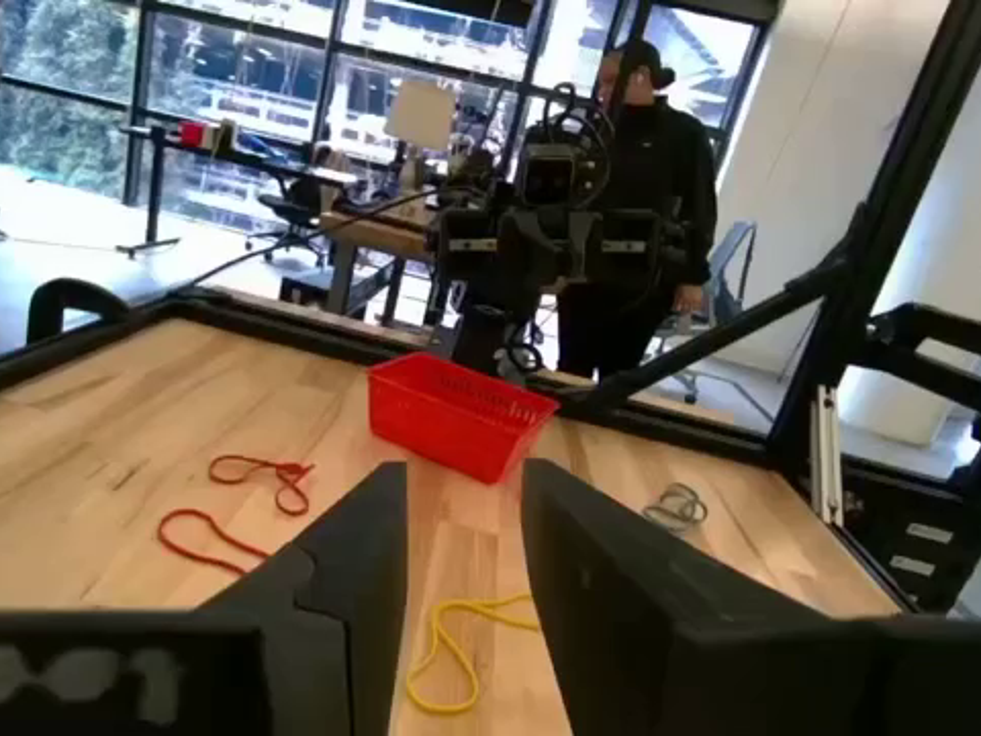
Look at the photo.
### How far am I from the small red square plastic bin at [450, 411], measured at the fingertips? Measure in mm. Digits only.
444

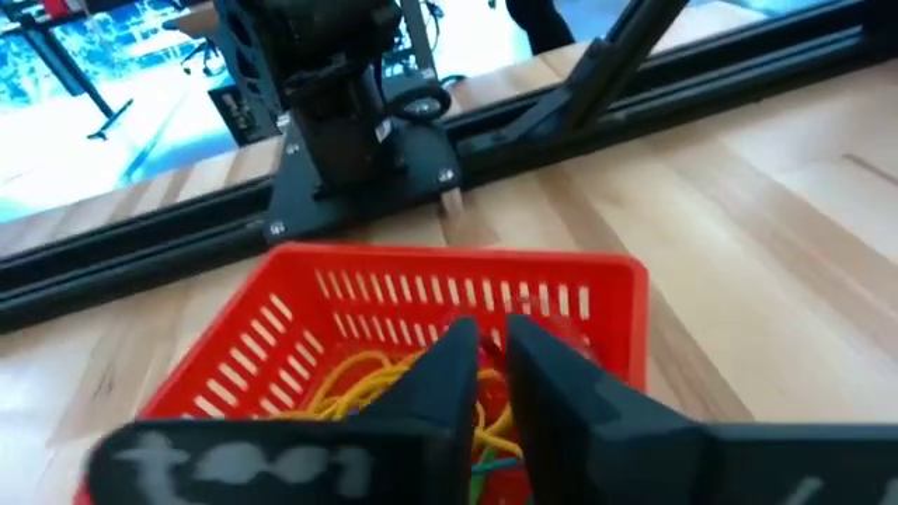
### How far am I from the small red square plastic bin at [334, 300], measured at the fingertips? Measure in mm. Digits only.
112

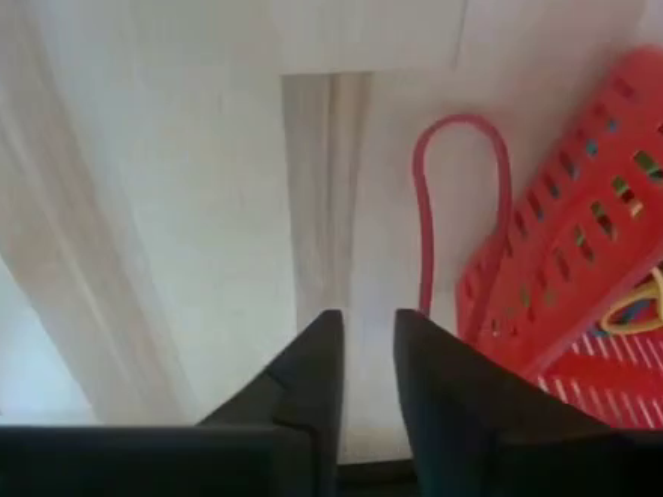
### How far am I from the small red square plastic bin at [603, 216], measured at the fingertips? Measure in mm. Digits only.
61

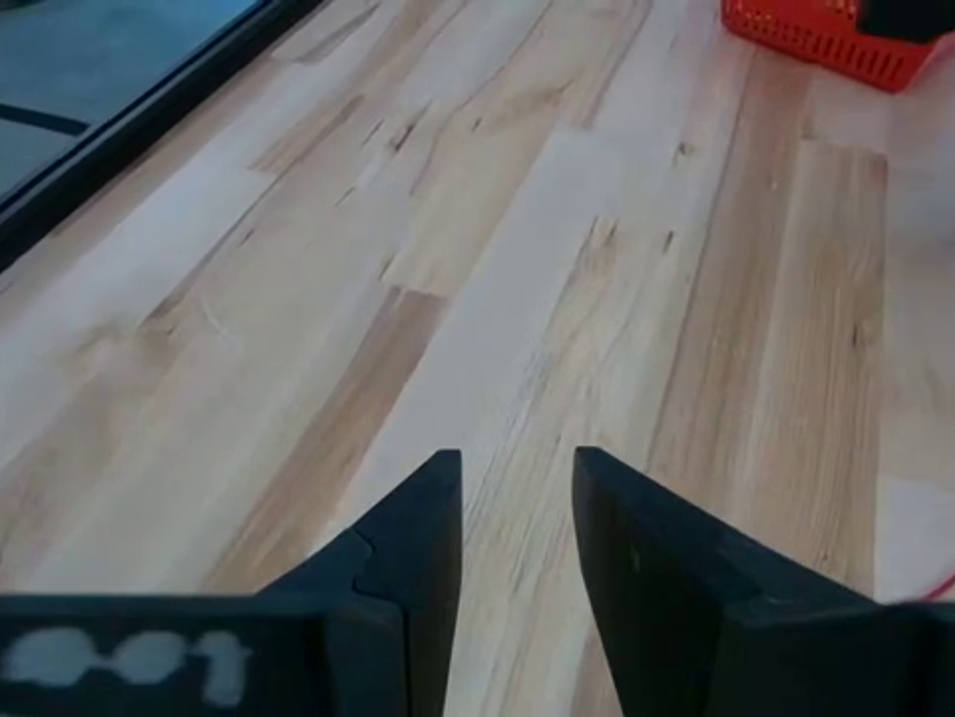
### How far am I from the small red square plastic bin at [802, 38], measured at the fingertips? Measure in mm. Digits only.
409

